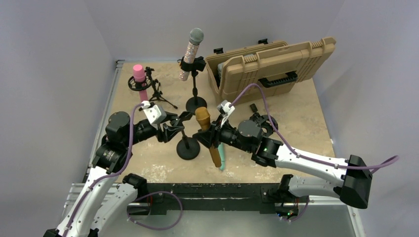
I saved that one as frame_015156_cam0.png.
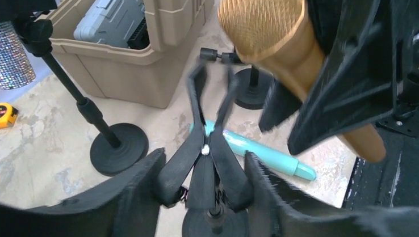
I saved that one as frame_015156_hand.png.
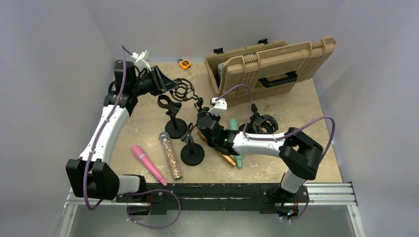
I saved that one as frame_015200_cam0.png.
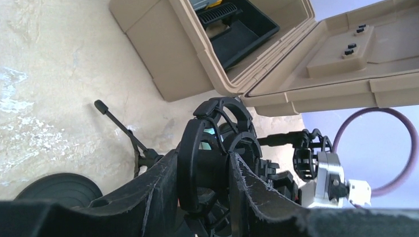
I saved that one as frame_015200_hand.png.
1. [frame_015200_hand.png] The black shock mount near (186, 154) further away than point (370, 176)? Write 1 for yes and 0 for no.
0
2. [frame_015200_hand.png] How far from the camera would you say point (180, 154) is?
The camera is separated from point (180, 154) by 13.5 cm.
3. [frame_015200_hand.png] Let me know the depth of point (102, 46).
The camera's distance to point (102, 46) comes out to 40.4 cm.
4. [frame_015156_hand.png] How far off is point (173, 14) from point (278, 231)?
Straight-line distance, point (278, 231) to point (173, 14): 29.3 cm.
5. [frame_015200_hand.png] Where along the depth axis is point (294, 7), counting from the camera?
In camera coordinates, point (294, 7) has a depth of 62.6 cm.
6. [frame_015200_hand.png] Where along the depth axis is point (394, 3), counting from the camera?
The camera's distance to point (394, 3) comes out to 50.6 cm.
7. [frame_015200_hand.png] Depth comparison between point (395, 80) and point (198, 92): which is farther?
From the camera's viewpoint, the farther of point (395, 80) and point (198, 92) is point (198, 92).
